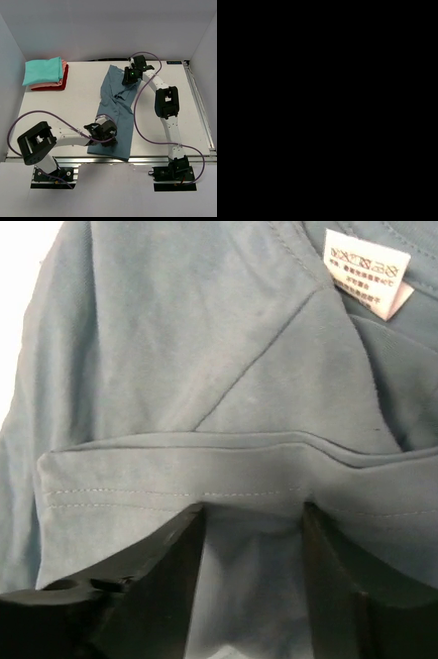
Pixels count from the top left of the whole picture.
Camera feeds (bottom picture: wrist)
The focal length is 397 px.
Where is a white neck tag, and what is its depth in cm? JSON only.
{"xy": [365, 272], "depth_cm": 11.8}
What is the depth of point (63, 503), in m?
0.174
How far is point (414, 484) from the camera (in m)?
0.121
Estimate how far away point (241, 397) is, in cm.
14.3
